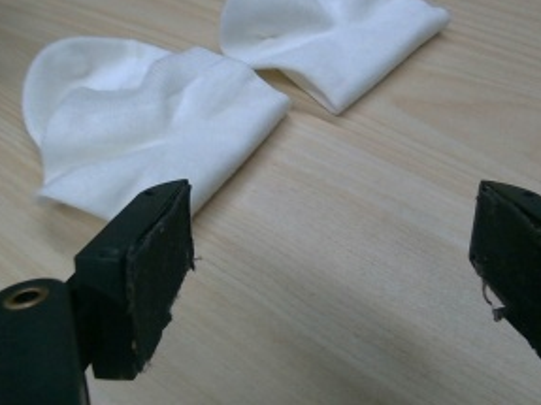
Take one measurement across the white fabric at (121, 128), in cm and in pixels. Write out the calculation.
True size ≈ 10.4 cm
Edge pixels: (27, 128), (274, 128)
Size in the image = 274 - 27 = 247 px
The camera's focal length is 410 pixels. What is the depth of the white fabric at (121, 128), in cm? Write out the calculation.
Depth = focal length * true size / size in the image = 410 * 10.4 / 247 = 17.3 cm
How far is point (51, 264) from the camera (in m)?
0.146
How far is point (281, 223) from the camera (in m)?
0.151
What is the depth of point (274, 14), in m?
0.184
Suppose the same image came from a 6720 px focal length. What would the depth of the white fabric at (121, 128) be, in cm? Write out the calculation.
Depth = focal length * true size / size in the image = 6720 * 10.4 / 247 = 282.9 cm
